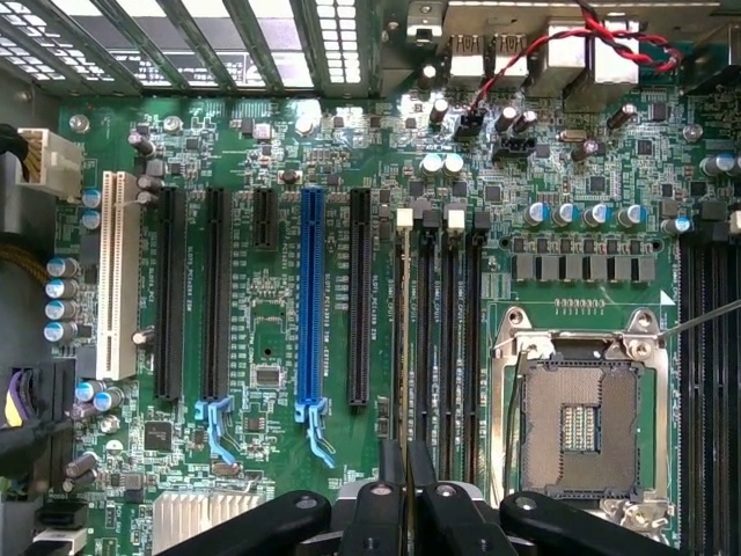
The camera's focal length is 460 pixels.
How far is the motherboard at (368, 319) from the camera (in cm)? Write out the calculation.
Real size ≈ 27.1 cm
Opposite edges: (47, 326), (677, 314)
Size in pixels = √((677 − 47)² + (326 − 314)²) = 630 px
Depth = focal length × real size ÷ size in pixels = 460 × 27.1 ÷ 630 = 19.8 cm
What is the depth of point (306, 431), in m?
0.20
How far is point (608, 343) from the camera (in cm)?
19.6
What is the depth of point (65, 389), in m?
0.19
